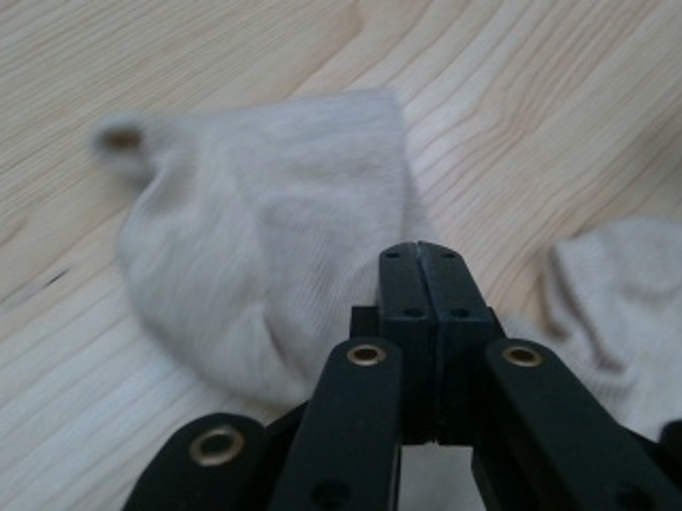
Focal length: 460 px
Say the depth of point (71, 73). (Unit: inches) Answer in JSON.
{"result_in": 6.2}

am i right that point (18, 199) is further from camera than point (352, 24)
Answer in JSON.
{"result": false}

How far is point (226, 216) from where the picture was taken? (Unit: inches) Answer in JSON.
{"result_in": 3.8}

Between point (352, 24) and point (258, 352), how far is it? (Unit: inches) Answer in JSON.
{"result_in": 5.1}

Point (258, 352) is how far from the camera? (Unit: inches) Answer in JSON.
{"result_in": 3.5}

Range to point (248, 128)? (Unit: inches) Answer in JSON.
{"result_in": 4.3}

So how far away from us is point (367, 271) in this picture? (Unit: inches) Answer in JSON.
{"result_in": 3.8}

